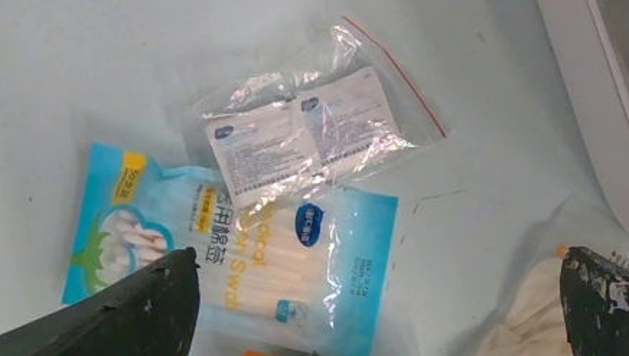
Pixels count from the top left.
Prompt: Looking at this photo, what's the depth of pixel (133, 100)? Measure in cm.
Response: 38.1

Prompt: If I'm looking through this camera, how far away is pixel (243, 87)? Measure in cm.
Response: 35.3

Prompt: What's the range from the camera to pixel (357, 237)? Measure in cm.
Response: 34.6

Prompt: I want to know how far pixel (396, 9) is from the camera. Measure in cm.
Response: 35.1

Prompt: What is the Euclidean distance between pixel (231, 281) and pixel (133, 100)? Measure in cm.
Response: 12.4

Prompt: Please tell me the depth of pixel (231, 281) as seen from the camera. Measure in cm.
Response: 35.0

